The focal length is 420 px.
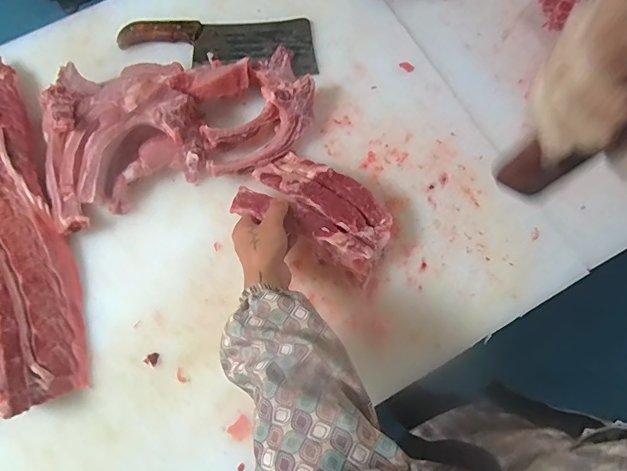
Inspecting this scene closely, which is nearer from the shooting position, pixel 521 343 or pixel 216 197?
pixel 216 197

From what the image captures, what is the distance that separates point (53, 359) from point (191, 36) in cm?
54.4

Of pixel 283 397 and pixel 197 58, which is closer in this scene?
pixel 283 397

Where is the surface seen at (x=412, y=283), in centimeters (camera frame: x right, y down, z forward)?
(14.5, 7.1, 63.9)

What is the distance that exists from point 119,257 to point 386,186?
423 mm

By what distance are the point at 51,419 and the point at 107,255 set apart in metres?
0.229

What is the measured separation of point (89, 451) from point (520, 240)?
67.7 cm

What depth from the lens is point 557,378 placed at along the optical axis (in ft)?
3.590

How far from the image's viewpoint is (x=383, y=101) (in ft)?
2.333

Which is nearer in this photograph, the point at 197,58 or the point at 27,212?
the point at 27,212

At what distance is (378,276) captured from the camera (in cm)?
63.4

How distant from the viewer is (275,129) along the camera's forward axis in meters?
0.663

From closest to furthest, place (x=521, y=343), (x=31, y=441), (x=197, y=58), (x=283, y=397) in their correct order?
(x=283, y=397)
(x=31, y=441)
(x=197, y=58)
(x=521, y=343)

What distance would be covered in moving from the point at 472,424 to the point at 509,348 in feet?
1.809

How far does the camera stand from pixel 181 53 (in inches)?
27.43

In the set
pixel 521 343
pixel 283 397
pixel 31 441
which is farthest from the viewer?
pixel 521 343

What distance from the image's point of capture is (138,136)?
0.664m

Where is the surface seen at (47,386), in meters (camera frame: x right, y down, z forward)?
(-0.342, 0.194, 0.524)

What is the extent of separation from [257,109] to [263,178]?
0.505 ft

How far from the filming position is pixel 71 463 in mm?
540

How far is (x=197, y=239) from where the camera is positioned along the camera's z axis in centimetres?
63.1

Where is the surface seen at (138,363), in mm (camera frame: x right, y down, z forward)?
(-244, 179, 576)

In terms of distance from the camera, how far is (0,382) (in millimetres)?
483
